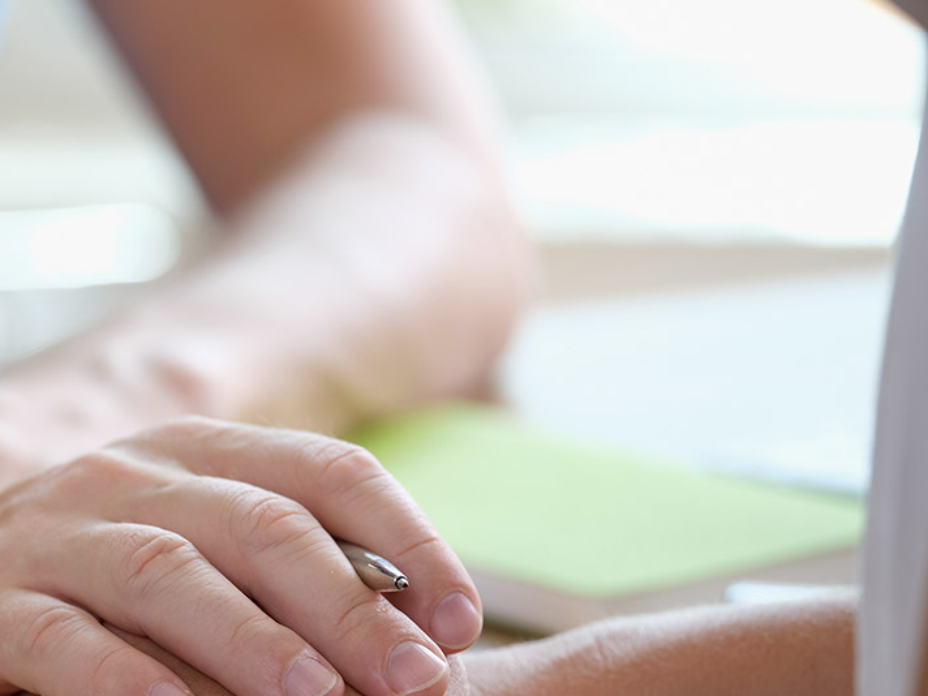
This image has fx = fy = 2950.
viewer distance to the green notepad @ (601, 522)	104.3 cm.
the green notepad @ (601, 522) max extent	18.1 cm.
